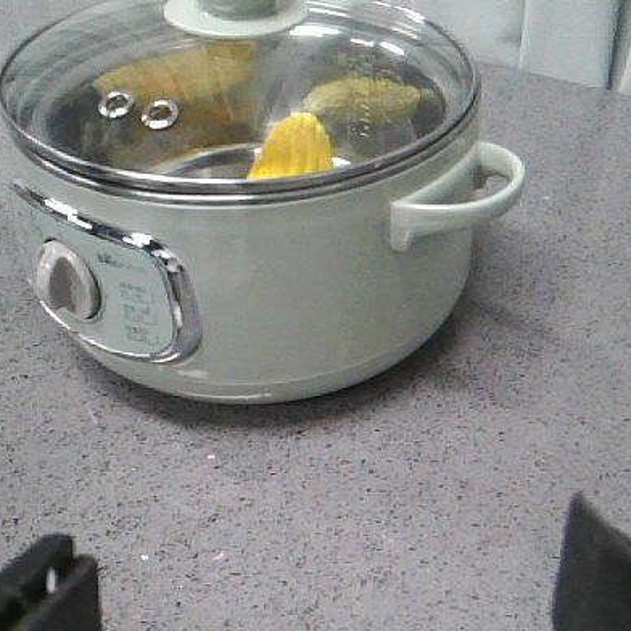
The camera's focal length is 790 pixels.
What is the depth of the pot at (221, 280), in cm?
36.2
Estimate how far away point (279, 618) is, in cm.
33.2
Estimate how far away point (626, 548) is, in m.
0.10
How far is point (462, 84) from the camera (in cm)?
39.8
